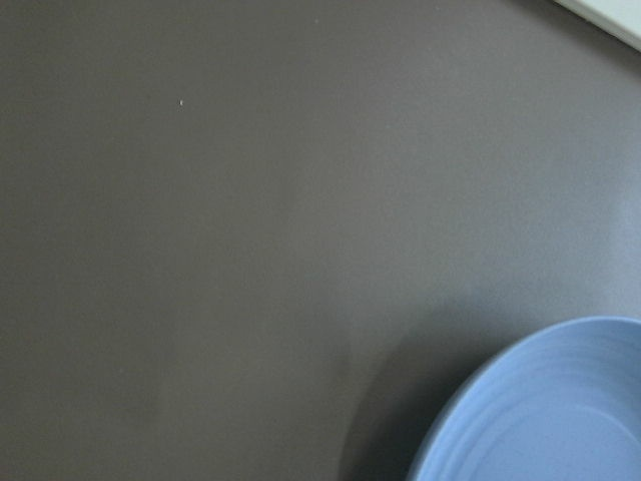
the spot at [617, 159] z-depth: 27.1 cm
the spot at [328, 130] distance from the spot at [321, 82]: 2.4 cm
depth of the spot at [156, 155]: 19.5 cm
